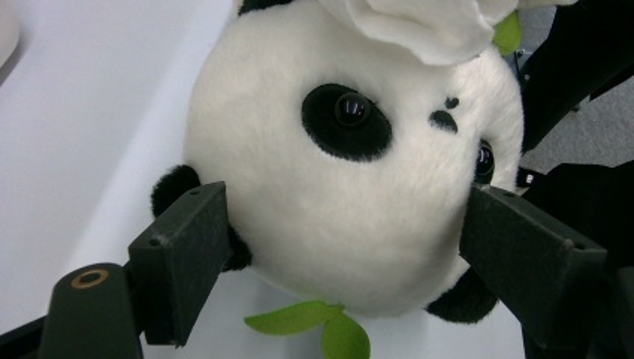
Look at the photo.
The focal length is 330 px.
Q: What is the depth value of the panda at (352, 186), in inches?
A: roughly 4.3in
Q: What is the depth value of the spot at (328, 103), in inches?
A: roughly 4.4in
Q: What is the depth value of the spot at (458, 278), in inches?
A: roughly 4.4in
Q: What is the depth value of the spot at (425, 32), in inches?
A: roughly 3.8in
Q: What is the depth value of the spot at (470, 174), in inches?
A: roughly 3.8in
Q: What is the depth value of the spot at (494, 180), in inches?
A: roughly 4.4in
